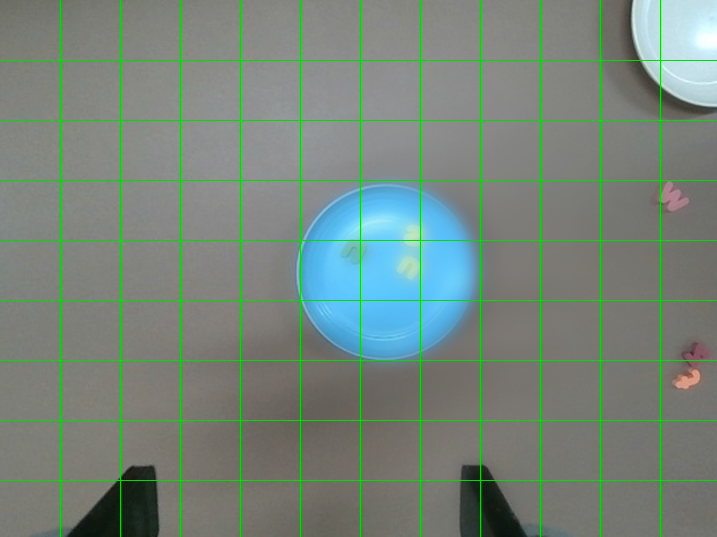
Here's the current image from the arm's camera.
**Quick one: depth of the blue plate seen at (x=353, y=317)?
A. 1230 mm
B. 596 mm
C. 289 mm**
B

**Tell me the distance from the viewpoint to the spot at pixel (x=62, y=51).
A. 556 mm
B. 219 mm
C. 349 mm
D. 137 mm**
A

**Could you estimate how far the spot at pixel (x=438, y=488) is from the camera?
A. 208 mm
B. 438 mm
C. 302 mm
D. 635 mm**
D

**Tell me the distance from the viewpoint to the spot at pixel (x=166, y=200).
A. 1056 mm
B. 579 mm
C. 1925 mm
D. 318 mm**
B

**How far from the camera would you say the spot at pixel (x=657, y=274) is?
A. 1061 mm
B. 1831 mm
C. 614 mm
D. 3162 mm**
C

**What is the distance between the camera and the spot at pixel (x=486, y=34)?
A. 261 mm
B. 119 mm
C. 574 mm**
C

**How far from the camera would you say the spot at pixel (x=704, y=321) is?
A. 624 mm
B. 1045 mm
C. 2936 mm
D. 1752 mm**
A

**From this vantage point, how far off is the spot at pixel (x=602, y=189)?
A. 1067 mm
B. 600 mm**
B

